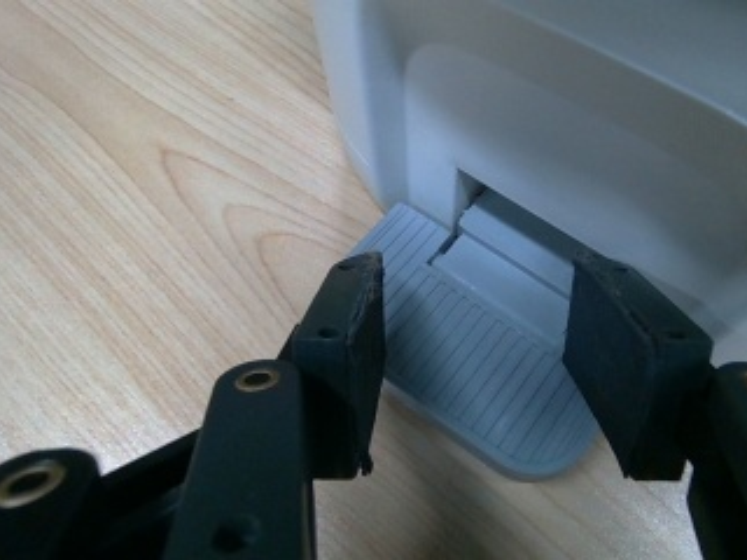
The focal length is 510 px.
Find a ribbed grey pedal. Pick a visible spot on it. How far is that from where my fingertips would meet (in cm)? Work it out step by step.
Where the fingertips would meet: pixel (475, 318), depth: about 11.2 cm
Ribbed grey pedal: pixel (475, 372), depth: about 9.9 cm
Forward = object depth - fingertip depth = 9.9 - 11.2 = -1.3 cm
Right of the fingertips: about -0.1 cm
Down from the fingertips: about 0.9 cm
Distance = sqrt(forward^2 + right^2 + down^2) = sqrt((-1.3)^2 + (-0.1)^2 + 0.9^2) = 1.6 cm
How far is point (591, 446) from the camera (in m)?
0.104
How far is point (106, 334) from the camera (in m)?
0.119
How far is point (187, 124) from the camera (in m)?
0.155
